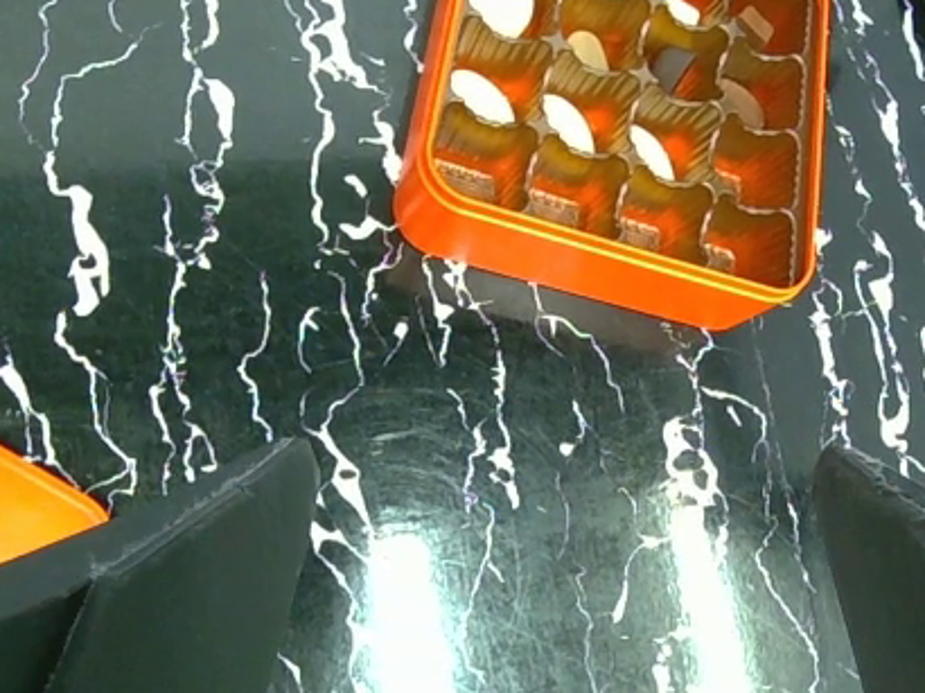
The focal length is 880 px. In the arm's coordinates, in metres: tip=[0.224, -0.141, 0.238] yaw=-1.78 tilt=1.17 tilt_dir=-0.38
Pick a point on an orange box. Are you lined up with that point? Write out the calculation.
Orange box: pixel (630, 50)
Going straight down, the gripper lands at: (357, 545)
Gap right in the picture ~ 0.110 m
Gap up in the picture ~ 0.242 m
Picture right, in the arm's axes = (cos(yaw), sin(yaw)) = (cos(-1.78), sin(-1.78)) = (-0.208, -0.978)
Picture up, in the arm's axes = (-sin(yaw), cos(yaw)) = (0.978, -0.208)
Move = gap right * picture right + gap up * picture up = 0.110 * (-0.208, -0.978) + 0.242 * (0.978, -0.208) = (0.214, -0.158) m
Goal = tip + move = (0.224, -0.141) + (0.214, -0.158) = (0.438, -0.299) m
Length of the move = sqrt(0.214**2 + (-0.158)**2) = 0.266 m
Lined up (within 0.02 m)? 0.266 >= 0.02, so no
